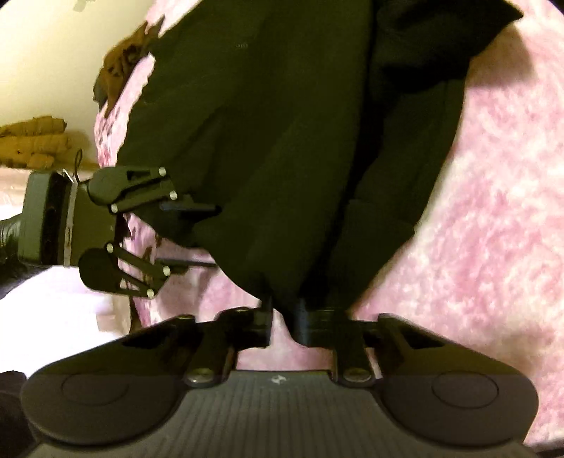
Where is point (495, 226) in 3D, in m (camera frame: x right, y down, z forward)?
(0.123, -0.008, 0.115)

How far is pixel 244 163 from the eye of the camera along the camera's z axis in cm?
23.3

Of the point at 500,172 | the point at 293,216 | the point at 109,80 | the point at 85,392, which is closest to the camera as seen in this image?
the point at 85,392

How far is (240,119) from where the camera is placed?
237 mm

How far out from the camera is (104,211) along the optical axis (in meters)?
0.22

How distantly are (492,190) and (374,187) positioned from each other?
0.247 ft

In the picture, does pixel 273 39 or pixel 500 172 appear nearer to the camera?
pixel 500 172

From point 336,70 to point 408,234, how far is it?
0.12 meters

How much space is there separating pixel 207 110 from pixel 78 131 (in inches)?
73.13

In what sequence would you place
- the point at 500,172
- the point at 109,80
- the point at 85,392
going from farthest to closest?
the point at 109,80 > the point at 500,172 > the point at 85,392

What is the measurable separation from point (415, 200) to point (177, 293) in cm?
27.9

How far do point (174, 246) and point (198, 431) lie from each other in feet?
0.98

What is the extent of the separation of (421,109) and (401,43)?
0.05m

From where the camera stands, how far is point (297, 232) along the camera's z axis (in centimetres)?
17.1

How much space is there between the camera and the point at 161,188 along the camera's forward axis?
0.798 feet

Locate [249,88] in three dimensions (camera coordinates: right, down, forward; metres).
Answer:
(-0.032, -0.150, 0.230)

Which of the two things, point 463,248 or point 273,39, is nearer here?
point 463,248

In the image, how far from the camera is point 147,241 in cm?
35.9

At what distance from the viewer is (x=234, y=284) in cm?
23.9

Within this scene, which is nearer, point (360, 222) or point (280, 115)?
point (360, 222)

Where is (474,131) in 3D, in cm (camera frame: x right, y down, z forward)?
(12.1, -6.7, 12.2)

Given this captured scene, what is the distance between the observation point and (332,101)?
0.527 ft

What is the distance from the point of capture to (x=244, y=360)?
0.22 metres
